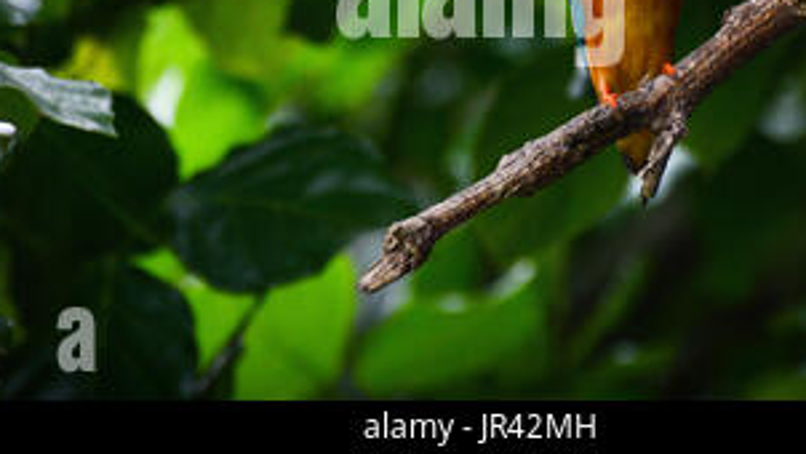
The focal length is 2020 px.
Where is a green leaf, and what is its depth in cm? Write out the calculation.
Location: (281, 209)
Endpoints: (174, 244), (382, 172)
Size in pixels = sqrt((382 - 174)^2 + (244 - 172)^2) = 220 px
True size: about 10.0 cm
Distance from the camera = focal length * true size / size in pixels = 2020 * 10.0 / 220 = 91.8 cm
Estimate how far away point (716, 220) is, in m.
1.228
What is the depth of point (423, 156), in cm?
130.6
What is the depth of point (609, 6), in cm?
73.9
